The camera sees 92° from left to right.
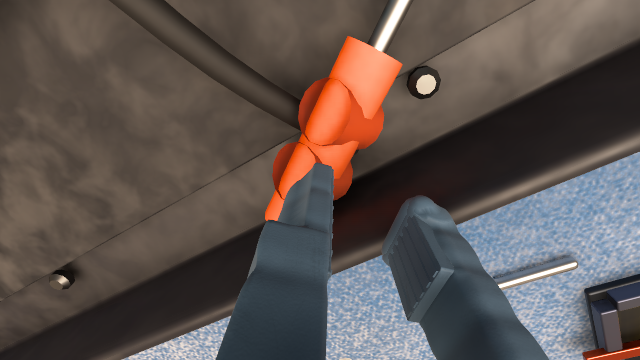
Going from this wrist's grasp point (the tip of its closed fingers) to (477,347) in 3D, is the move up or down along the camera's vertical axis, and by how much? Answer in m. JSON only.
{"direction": "down", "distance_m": 0.039}

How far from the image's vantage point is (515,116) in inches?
7.77

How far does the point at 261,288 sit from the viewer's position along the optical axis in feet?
0.230

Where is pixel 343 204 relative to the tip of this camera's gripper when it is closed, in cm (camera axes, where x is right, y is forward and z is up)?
(1.4, 7.3, -1.0)

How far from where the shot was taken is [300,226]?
95 mm

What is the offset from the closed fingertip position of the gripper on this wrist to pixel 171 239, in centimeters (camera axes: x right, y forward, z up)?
(-13.6, 13.1, -4.6)

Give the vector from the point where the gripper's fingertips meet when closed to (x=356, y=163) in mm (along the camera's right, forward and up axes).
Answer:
(25, 87, 20)

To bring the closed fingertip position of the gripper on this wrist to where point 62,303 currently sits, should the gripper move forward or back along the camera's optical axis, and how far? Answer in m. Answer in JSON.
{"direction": "forward", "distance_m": 0.178}

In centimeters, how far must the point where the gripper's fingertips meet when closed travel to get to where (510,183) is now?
9.1

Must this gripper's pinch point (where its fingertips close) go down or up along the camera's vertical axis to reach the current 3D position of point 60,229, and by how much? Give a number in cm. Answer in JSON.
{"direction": "down", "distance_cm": 3.5}

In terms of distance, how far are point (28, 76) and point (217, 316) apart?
205 mm

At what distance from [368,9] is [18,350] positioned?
1.605 feet

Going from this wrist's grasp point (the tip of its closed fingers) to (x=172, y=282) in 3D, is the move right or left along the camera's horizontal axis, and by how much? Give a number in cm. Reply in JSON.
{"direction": "left", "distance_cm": 13.1}

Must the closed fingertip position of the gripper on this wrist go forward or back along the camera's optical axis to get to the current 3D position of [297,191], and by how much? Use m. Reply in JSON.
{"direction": "back", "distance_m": 0.021}

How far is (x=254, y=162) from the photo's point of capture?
0.794ft

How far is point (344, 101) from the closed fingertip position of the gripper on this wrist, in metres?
0.053

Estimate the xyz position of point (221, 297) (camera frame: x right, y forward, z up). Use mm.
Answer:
(-66, 209, -78)

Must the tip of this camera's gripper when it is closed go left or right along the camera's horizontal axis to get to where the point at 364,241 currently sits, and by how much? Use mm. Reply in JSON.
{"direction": "right", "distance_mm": 22}

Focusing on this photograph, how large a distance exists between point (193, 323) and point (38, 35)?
0.688 feet

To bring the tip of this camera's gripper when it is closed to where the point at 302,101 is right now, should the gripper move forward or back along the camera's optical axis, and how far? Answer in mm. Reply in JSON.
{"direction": "forward", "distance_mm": 32}
